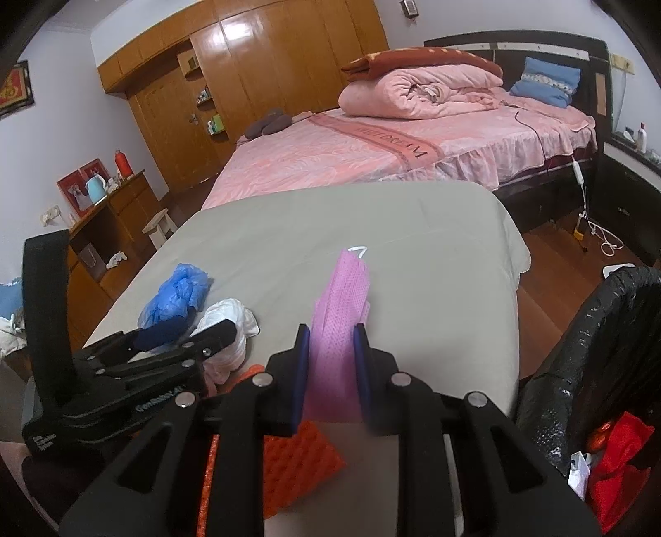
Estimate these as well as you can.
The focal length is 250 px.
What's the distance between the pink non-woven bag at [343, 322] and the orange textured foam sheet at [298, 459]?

80 millimetres

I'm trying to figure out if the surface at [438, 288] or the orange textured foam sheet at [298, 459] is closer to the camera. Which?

the orange textured foam sheet at [298, 459]

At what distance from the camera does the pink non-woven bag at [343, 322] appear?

125 millimetres

